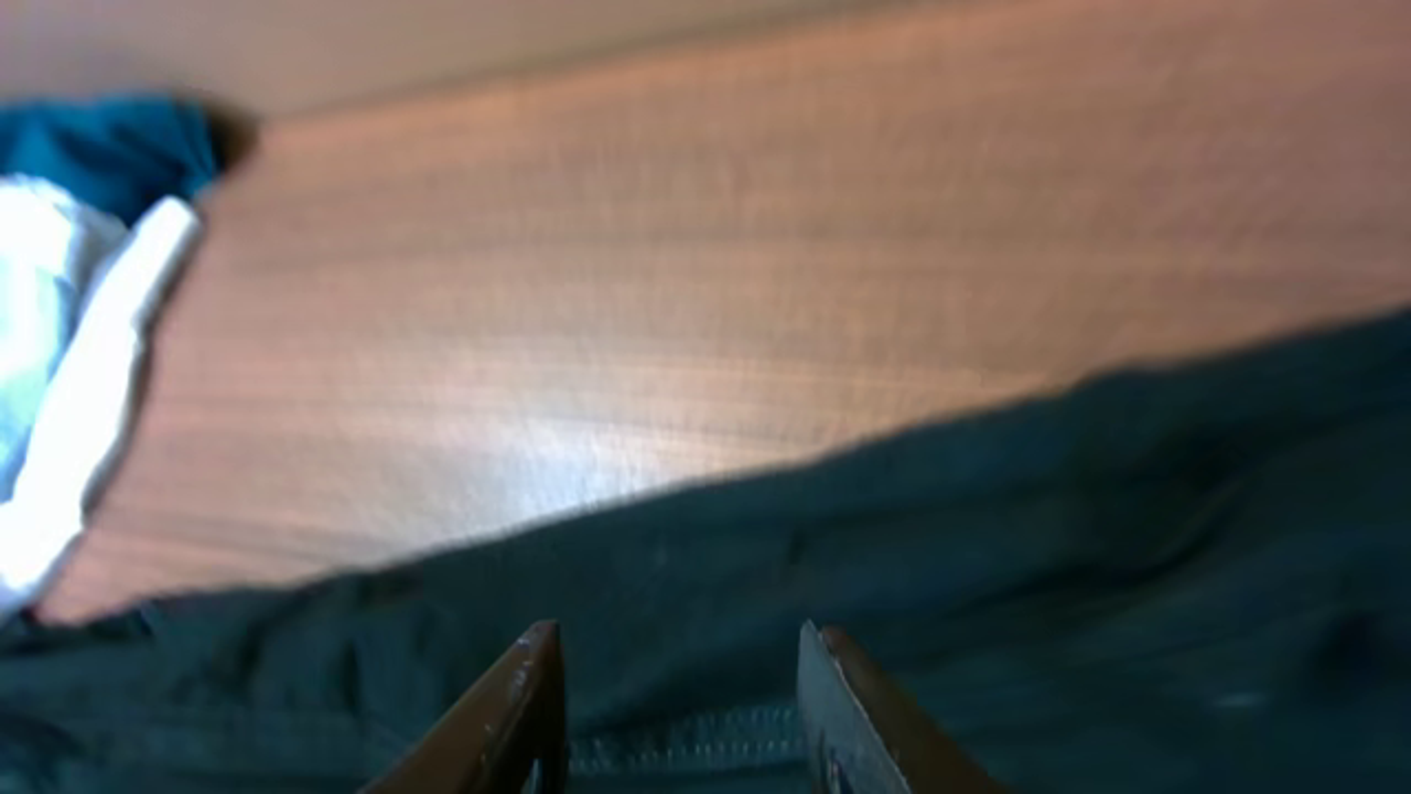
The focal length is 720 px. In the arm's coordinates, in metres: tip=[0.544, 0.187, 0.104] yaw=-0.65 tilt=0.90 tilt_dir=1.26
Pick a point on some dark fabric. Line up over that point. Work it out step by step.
Dark fabric: pixel (1059, 530)
Going straight down, the gripper lands at: (859, 680)
Gap right in the picture ≈ 0.053 m
Gap up in the picture ≈ 0.035 m
Picture right, in the arm's axes = (cos(yaw), sin(yaw)) = (cos(-0.65), sin(-0.65)) = (0.796, -0.605)
Picture up, in the arm's axes = (-sin(yaw), cos(yaw)) = (0.605, 0.796)
Move = gap right · picture right + gap up · picture up = 0.053 · (0.796, -0.605) + 0.035 · (0.605, 0.796) = (0.063, -0.004) m
Target = tip + move = (0.544, 0.187) + (0.063, -0.004) = (0.607, 0.183) m
Length of the move = √(0.063² + (-0.004)²) = 0.063 m
Already lined up (within 0.02 m)? 0.063 ≥ 0.02, so no
